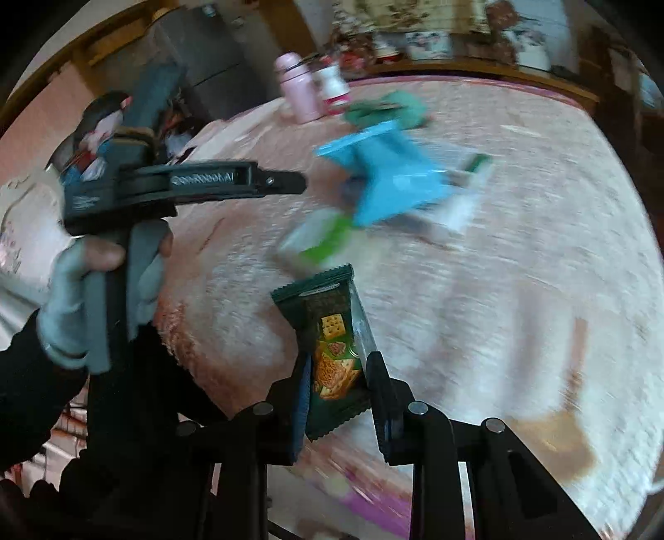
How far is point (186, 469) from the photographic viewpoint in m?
0.046

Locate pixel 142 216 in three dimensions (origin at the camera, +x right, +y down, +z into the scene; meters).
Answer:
(-0.110, -0.046, 0.113)

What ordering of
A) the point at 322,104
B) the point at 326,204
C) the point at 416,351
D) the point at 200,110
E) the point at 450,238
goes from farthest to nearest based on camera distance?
the point at 200,110 > the point at 322,104 > the point at 326,204 > the point at 450,238 > the point at 416,351

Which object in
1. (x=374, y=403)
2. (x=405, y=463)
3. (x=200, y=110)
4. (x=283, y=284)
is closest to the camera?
(x=405, y=463)

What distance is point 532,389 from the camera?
0.327ft

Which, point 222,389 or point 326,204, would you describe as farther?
point 326,204

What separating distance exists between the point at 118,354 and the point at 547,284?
0.962ft

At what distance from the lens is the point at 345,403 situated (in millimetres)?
100

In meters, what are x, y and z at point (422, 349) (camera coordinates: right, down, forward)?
(0.050, 0.030, 0.136)

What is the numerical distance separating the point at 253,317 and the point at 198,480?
0.154 meters

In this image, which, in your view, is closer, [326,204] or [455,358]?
[455,358]

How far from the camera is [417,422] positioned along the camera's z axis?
0.069 metres

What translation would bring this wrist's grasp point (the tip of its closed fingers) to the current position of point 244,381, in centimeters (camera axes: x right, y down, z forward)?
(-6.3, 2.3, 3.3)

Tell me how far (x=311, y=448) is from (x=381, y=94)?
638 mm

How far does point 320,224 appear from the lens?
194mm

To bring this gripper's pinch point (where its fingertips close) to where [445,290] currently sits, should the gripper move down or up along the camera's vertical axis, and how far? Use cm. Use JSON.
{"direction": "up", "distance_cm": 3.9}

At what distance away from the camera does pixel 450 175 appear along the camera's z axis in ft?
0.585

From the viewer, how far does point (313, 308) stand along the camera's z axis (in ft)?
0.386

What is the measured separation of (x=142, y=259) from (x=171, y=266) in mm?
187

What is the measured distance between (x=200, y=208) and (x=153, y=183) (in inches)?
12.15

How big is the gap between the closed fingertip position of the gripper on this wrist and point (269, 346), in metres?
0.063

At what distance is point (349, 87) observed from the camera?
0.574 meters

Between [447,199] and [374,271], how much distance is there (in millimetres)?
76

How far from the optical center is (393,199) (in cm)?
16.5

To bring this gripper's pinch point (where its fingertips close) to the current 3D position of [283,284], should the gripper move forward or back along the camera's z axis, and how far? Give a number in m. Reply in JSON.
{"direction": "forward", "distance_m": 0.071}

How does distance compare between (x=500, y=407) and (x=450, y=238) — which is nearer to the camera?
(x=500, y=407)

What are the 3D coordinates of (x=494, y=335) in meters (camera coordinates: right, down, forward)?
(0.091, 0.023, 0.124)
